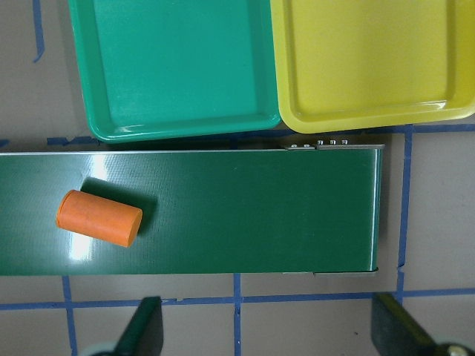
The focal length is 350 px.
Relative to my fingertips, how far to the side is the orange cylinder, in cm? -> Left by 17.8 centimetres.
